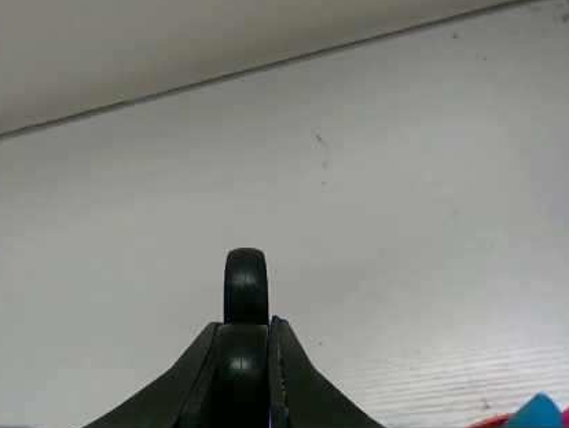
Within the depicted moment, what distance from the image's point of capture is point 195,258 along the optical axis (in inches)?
18.98

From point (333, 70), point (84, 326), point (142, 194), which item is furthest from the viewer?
point (333, 70)

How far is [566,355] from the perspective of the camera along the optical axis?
362mm

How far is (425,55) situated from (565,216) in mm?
224

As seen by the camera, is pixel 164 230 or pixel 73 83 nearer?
pixel 164 230

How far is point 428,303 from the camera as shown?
407 millimetres

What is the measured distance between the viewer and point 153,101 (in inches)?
24.70

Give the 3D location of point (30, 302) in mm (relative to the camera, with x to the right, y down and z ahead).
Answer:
(-240, 83, 499)

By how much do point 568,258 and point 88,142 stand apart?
492mm

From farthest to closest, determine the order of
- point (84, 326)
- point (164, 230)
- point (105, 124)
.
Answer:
point (105, 124) → point (164, 230) → point (84, 326)

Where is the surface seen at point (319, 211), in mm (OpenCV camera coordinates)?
(30, -2, 480)

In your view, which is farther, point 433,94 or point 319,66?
point 319,66

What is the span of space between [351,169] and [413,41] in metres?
0.173

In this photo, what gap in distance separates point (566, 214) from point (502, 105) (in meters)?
0.126

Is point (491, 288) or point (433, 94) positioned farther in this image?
point (433, 94)

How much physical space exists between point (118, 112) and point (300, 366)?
1.905 feet

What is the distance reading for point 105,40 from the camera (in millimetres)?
588

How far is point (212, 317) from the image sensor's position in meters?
0.443

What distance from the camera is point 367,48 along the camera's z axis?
58.9 cm

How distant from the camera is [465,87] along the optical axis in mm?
524

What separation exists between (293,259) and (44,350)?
23.4 centimetres

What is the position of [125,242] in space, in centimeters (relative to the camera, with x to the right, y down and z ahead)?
(-15.1, 2.8, 51.3)

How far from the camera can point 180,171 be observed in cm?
55.0
